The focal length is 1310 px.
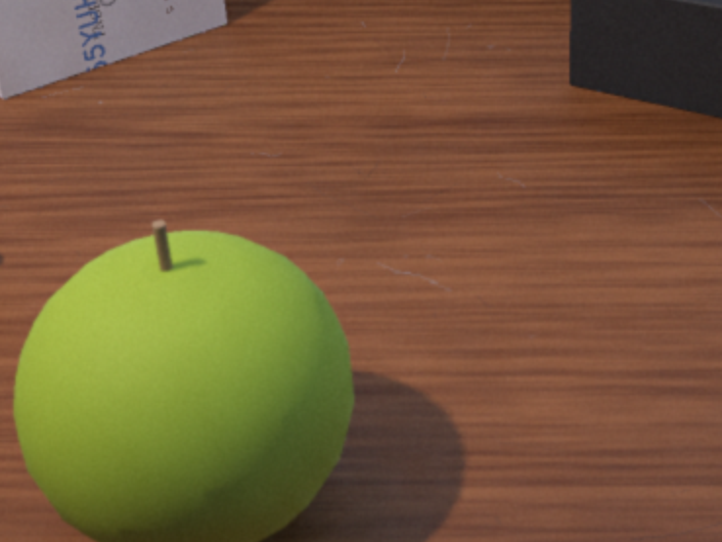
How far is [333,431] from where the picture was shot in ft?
0.847

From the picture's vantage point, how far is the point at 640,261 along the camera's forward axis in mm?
346

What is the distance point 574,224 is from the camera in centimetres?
36.3

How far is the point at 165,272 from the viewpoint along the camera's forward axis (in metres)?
0.252

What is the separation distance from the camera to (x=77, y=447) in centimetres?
24.3

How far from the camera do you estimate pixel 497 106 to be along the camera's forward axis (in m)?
0.421
